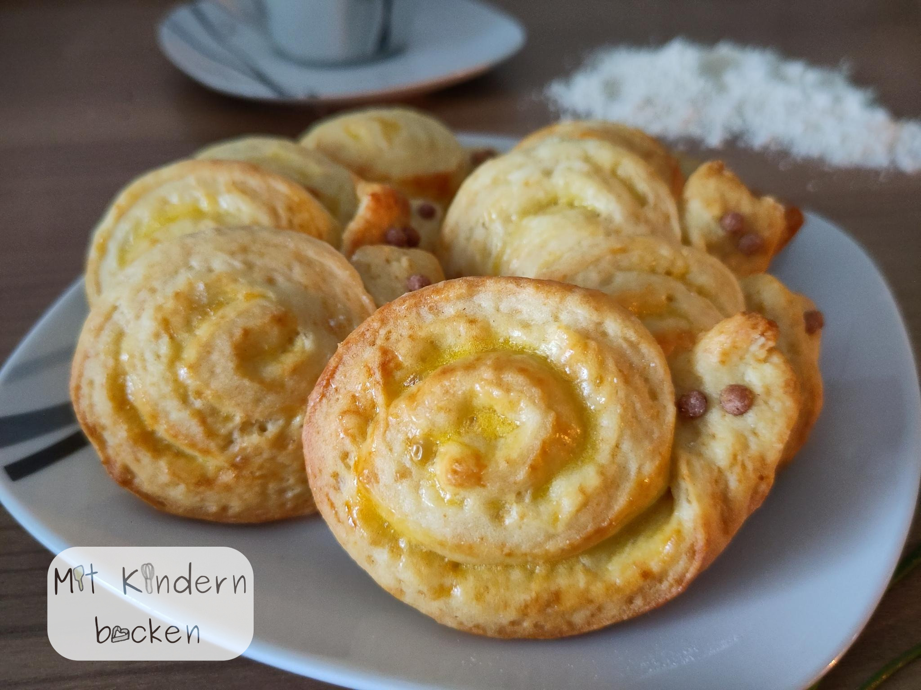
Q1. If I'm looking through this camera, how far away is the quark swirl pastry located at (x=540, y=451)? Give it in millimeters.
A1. 249 mm.

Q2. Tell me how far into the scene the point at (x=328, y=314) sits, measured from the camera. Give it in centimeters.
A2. 29.4 cm or so.

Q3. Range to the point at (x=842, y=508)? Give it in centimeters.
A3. The depth is 27.8 cm.

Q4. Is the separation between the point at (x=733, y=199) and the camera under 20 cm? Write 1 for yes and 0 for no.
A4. 0

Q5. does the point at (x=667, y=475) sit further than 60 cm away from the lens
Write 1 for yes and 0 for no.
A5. 0

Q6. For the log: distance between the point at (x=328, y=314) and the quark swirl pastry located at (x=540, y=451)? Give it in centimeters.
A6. Looks like 7.2 cm.

